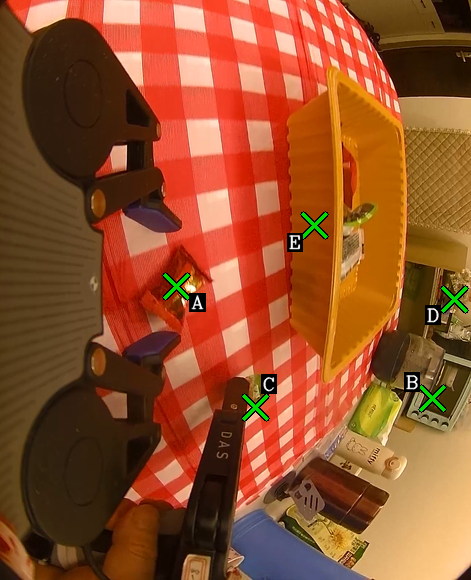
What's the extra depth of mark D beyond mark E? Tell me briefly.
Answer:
Around 72.1 centimetres deeper.
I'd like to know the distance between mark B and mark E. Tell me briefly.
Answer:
Around 138.4 centimetres.
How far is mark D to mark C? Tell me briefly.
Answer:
I'd say 115.0 centimetres.
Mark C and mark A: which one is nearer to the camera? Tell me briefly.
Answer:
Looks like mark A.
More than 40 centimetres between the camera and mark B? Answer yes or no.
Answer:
yes
